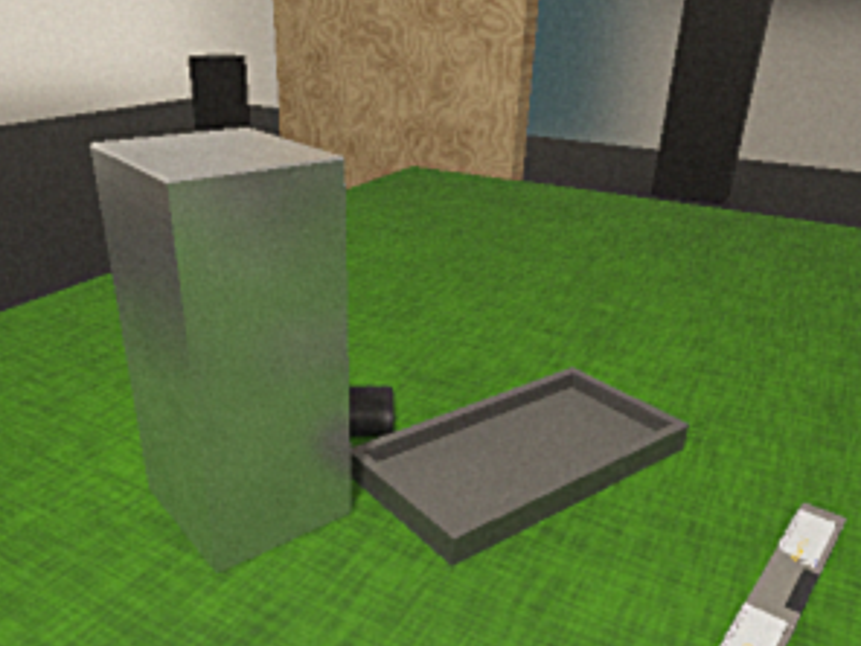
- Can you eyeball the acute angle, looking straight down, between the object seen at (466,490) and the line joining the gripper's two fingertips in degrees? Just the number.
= 35
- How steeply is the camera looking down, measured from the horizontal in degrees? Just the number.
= 23
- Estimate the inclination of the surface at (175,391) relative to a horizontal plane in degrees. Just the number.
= 90
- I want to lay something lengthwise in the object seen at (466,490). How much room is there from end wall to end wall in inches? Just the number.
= 4.8
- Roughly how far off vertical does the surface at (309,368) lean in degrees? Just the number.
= 0
